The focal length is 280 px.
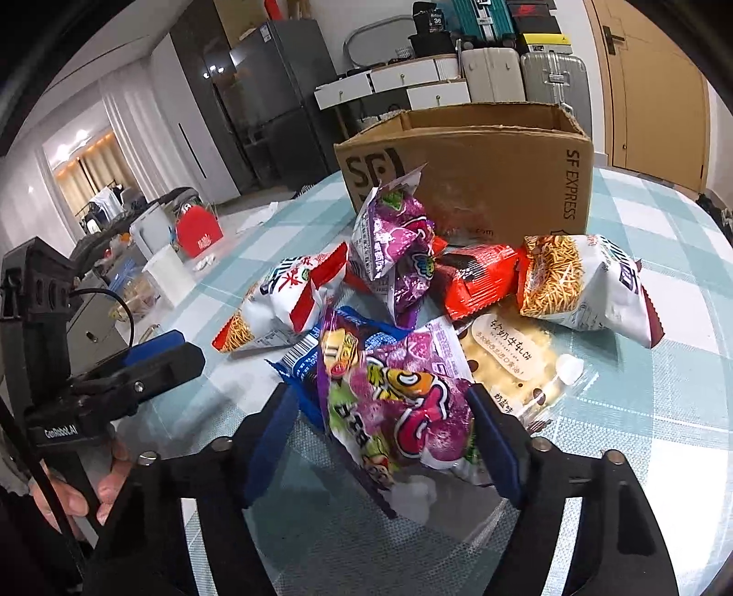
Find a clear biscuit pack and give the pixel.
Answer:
(518,362)

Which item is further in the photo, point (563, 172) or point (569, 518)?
point (563, 172)

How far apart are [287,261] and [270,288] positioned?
0.035 meters

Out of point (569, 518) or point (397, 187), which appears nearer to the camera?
point (569, 518)

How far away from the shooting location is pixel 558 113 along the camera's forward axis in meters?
0.212

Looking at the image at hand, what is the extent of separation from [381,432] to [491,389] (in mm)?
65

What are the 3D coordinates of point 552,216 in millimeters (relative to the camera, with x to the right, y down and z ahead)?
(139, -81, 184)

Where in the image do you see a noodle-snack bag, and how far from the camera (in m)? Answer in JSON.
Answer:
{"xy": [582, 289], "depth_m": 0.129}

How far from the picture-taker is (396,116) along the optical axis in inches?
11.91

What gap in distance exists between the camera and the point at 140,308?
0.608 meters

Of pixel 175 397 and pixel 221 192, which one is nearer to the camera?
pixel 175 397

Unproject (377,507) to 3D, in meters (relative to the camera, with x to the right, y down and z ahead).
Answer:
(-0.001, 0.101, 0.126)

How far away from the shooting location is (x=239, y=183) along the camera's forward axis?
9.138 feet

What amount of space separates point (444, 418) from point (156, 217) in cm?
117.8

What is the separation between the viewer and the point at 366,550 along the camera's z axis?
10.9 cm

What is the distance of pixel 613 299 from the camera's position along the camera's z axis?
0.398ft

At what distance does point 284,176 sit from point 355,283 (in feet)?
8.954

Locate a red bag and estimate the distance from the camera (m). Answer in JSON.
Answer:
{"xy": [481, 275], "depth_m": 0.163}

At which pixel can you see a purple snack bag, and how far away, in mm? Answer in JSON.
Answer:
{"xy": [399, 408], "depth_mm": 112}

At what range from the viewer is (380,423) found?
0.112 meters

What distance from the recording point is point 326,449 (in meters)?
0.157
